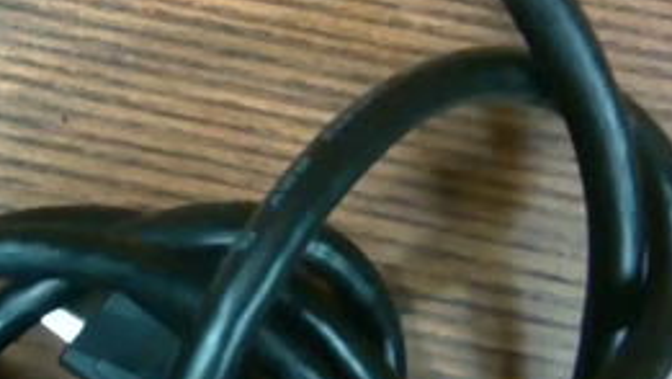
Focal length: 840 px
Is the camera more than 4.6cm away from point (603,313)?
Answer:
Yes
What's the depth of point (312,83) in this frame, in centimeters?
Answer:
It's about 10.8cm away.
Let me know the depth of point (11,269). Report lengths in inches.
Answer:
The camera is 3.2in from point (11,269).
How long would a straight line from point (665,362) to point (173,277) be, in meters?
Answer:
Straight line: 0.050m.
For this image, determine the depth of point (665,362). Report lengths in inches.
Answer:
Somewhere near 3.6in.
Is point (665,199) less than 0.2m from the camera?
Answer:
Yes
